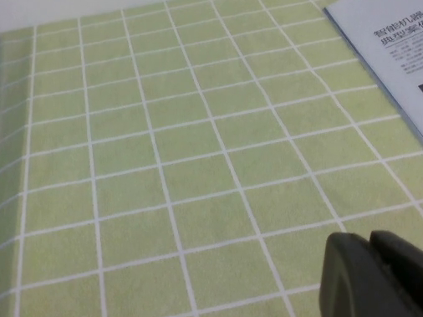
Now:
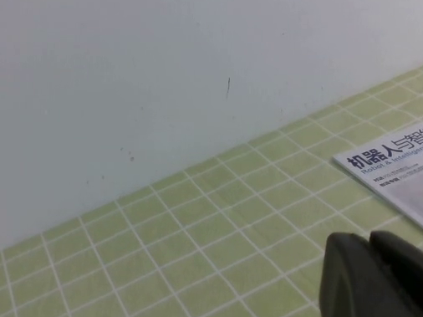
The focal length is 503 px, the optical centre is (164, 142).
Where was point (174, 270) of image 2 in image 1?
[259, 60]
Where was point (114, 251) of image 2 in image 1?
[196, 35]
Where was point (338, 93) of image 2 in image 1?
out of view
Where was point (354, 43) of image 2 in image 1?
out of view
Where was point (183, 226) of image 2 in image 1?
[279, 24]
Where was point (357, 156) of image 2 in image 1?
out of view
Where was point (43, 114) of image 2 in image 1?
out of view
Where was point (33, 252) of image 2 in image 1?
[111, 23]
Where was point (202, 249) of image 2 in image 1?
[297, 47]
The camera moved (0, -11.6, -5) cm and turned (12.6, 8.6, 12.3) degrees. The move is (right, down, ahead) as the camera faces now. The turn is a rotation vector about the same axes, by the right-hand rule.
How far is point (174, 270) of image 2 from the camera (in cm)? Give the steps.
Match in image 1: (259, 60)
Lens distortion: small
Without the rotation = (259, 60) rotated by (-12.6, -8.6, -12.3) degrees = (175, 161)
Shift in y = 161 - 270 = -109 px
Pixels from centre = 161 - 142 = 19 px
Depth = (focal length * move down - pixels from centre * move ahead) / shift = (503 * (-11.6) - 19 * (-5)) / (-109) = (-5834.8 - (-95)) / (-109) = -5739.8 / (-109) = 52.7 cm
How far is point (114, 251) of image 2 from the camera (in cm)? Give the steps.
Match in image 1: (196, 35)
Lens distortion: small
Without the rotation = (196, 35) rotated by (-12.6, -8.6, -12.3) degrees = (109, 150)
Shift in y = 150 - 251 = -101 px
Pixels from centre = 150 - 142 = 8 px
Depth = (focal length * move down - pixels from centre * move ahead) / shift = (503 * (-11.6) - 8 * (-5)) / (-101) = (-5834.8 - (-40)) / (-101) = -5794.8 / (-101) = 57.4 cm
